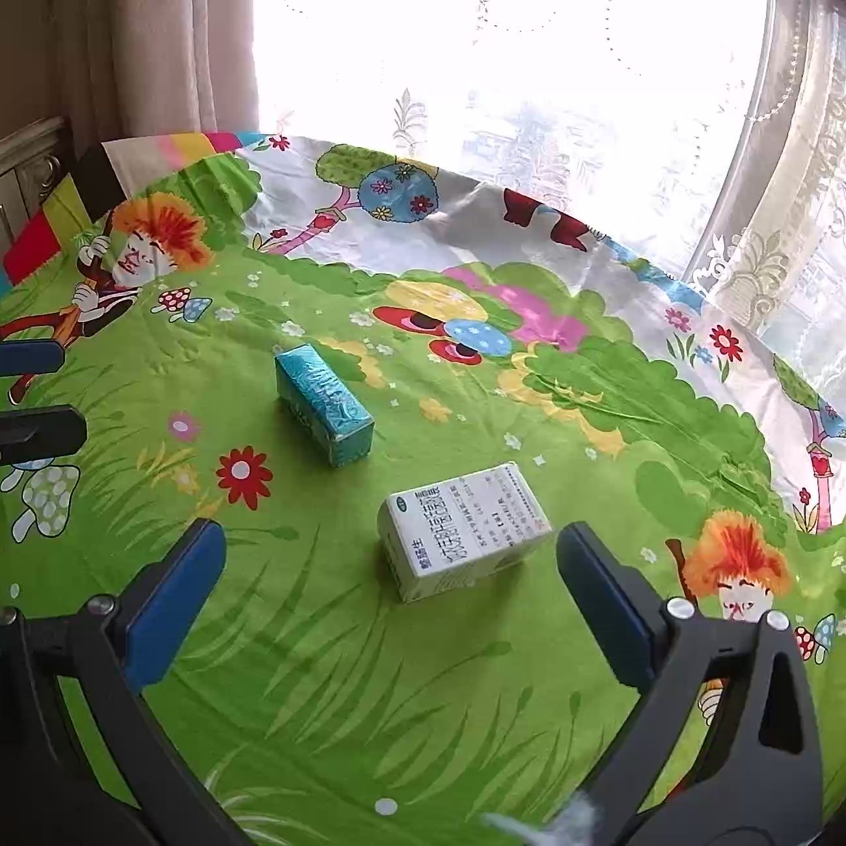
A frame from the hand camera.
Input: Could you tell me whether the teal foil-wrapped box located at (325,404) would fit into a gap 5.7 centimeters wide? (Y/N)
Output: Y
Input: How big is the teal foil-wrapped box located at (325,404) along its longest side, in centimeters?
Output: 7.7 centimeters
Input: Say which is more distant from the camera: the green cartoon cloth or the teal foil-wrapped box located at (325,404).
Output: the teal foil-wrapped box
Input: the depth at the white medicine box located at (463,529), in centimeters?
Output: 16.1 centimeters
